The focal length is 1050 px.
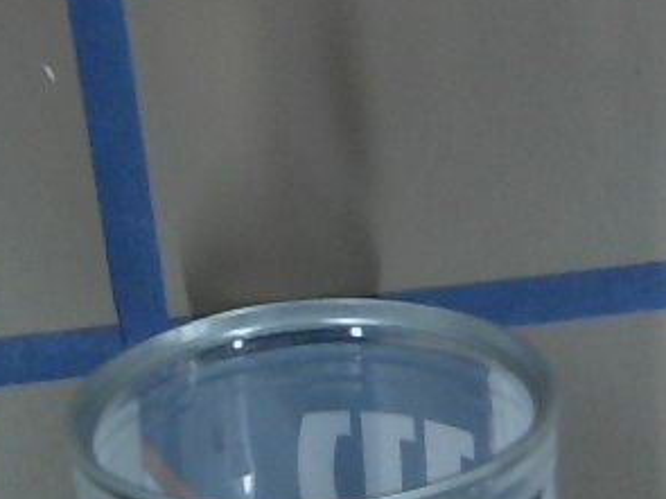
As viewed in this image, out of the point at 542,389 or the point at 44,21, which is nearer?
the point at 44,21

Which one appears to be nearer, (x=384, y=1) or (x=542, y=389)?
(x=384, y=1)

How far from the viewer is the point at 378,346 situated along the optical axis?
0.677 ft

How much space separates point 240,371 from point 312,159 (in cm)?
4.4

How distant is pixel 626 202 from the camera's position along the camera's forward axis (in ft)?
0.674

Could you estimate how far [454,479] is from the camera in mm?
172

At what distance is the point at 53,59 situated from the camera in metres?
0.187

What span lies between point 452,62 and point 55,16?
0.241 feet

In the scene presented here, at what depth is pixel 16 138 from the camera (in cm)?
19.0

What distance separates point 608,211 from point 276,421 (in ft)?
0.250

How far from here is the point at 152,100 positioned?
7.51 inches

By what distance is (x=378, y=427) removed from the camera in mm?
210

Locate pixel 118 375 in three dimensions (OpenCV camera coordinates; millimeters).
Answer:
(-42, 24, 203)

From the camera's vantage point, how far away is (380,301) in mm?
205

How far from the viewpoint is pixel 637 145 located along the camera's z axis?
0.203m

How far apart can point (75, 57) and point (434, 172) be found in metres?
0.070

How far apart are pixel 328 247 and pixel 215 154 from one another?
0.092ft

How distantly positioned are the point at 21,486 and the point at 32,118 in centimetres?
7.4

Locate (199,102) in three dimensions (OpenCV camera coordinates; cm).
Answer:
(-2.5, -2.7, 19.2)

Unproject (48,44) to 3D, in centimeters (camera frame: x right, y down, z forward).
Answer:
(-5.2, -3.7, 18.6)
